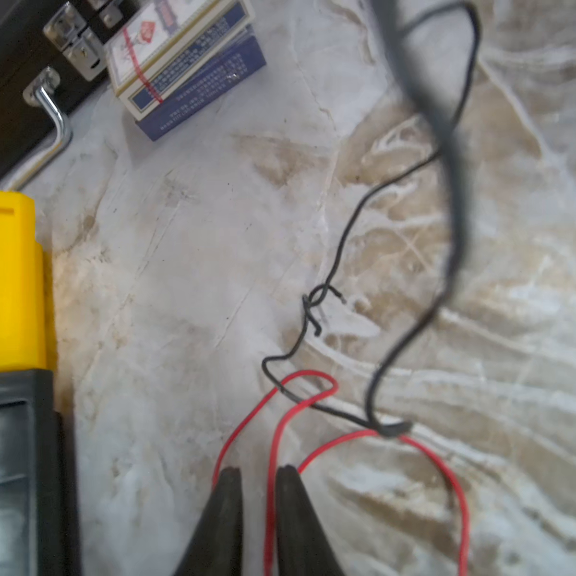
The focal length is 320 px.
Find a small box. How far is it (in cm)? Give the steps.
Location: (238, 61)
Opposite edges: (149, 136), (258, 44)
Span in pixels = sqrt((258 - 149)^2 + (136 - 44)^2) = 143 px
True span ≈ 8.6 cm
Distance = focal length * true span / span in pixels = 320 * 8.6 / 143 = 19.2 cm
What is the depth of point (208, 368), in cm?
14.8
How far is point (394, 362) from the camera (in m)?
0.116
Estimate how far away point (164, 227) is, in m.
0.191
